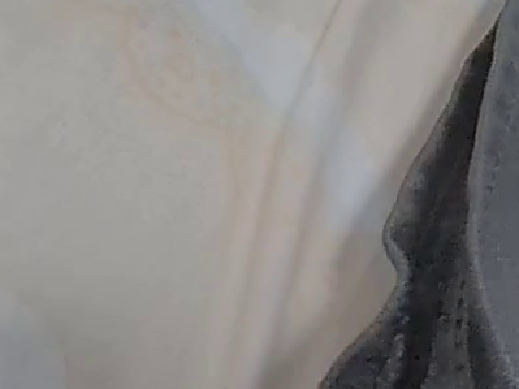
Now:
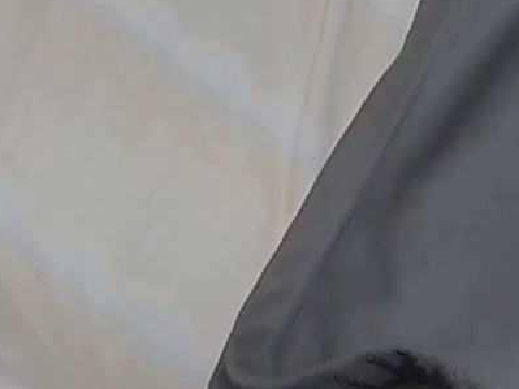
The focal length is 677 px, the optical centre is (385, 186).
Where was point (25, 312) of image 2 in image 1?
out of view
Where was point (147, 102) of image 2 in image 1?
out of view
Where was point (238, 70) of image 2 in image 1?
out of view
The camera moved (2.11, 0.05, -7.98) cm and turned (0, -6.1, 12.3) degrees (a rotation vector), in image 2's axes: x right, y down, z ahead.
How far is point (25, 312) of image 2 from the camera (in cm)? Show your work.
Same point in image 1: out of view, so can't triangulate
Depth by eye ≈ 18.9 cm
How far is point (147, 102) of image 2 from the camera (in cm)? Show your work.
Same point in image 1: out of view, so can't triangulate
Depth by eye ≈ 20.0 cm
